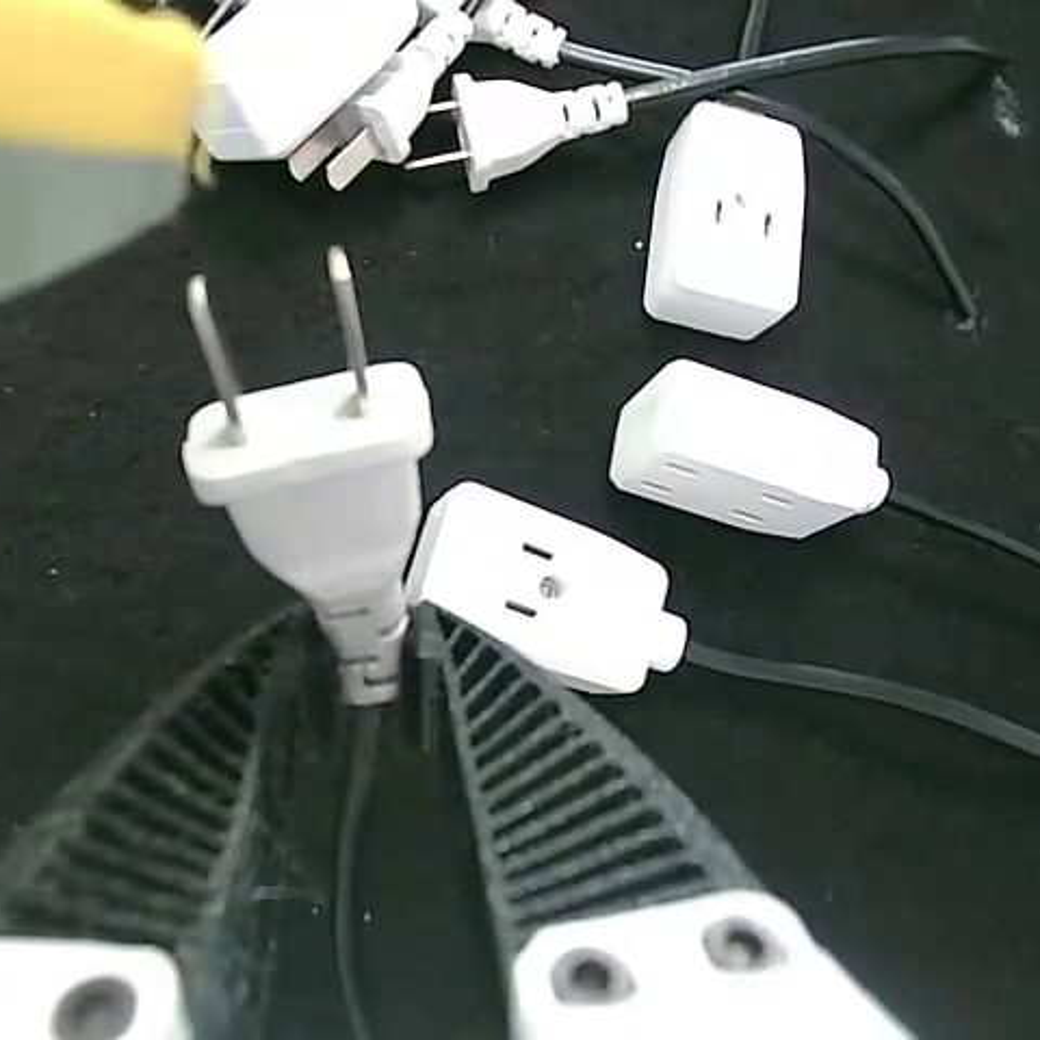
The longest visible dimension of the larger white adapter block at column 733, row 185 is 5.1 cm.
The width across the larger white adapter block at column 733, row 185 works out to 3.2 cm.
